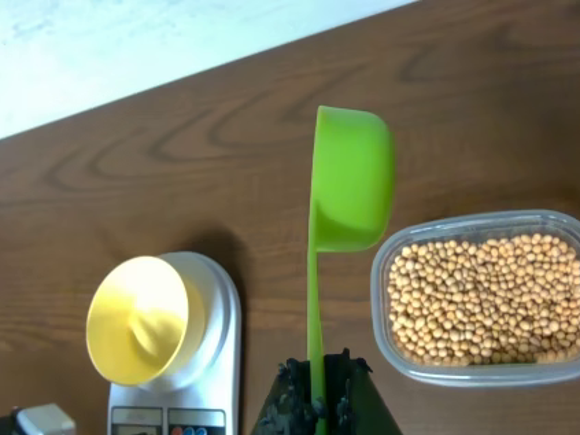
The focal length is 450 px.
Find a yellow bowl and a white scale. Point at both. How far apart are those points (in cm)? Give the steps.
Yellow bowl: pixel (137, 316), depth: about 45.6 cm
White scale: pixel (183, 406), depth: about 43.6 cm
Gap in the image plane: about 10.0 cm
Depth gap = 45.6 - 43.6 = 2.0 cm
Distance = sqrt(gap in the image plane^2 + depth gap^2) = sqrt(10.0^2 + 2.0^2) = 10.2 cm
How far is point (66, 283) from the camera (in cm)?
58.0
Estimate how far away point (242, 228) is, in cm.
49.7
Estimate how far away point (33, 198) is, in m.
0.66
